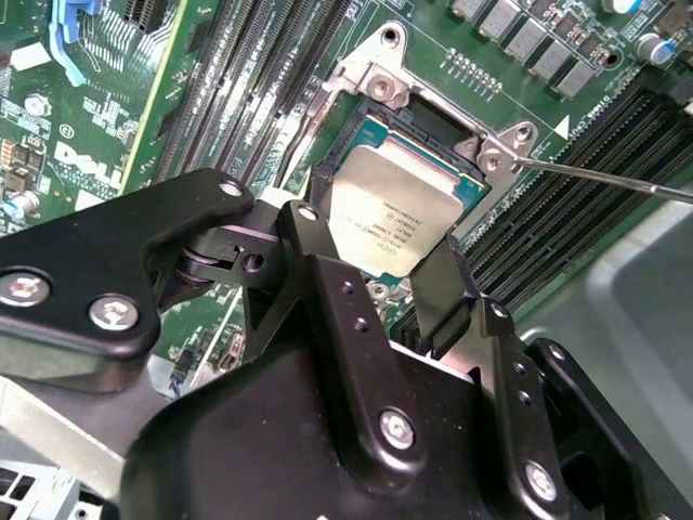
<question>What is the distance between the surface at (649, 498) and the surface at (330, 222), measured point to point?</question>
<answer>0.11 m</answer>
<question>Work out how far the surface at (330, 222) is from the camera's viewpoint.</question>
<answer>0.15 m</answer>
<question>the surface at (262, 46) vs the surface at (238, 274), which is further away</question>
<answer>The surface at (262, 46)</answer>
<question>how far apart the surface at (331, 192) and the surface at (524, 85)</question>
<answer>0.07 m</answer>
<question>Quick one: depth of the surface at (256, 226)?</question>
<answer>0.11 m</answer>
